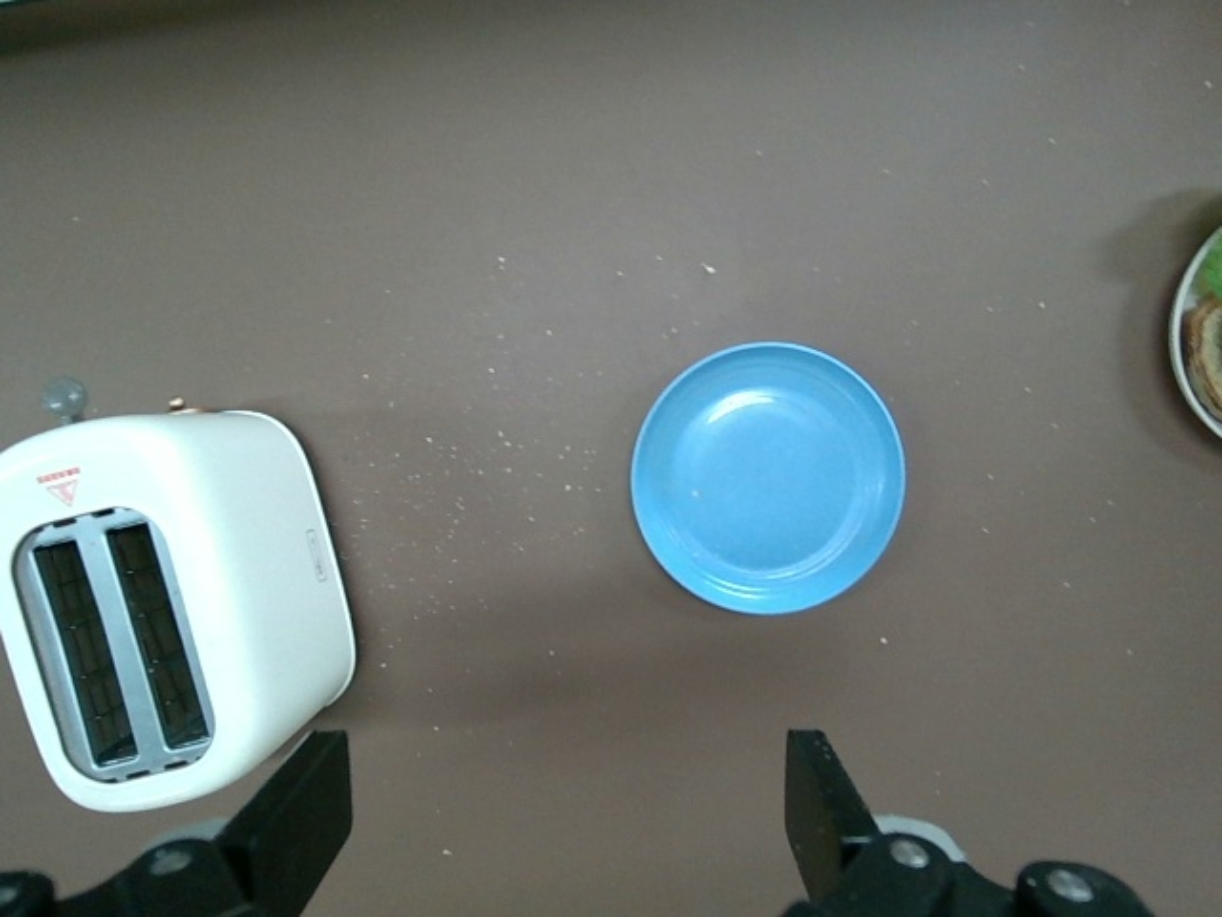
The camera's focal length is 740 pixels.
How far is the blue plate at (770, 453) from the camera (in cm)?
53.9
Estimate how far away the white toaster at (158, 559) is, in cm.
41.3
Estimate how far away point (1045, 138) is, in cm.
53.9
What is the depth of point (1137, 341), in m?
0.55
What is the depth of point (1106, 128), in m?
0.54
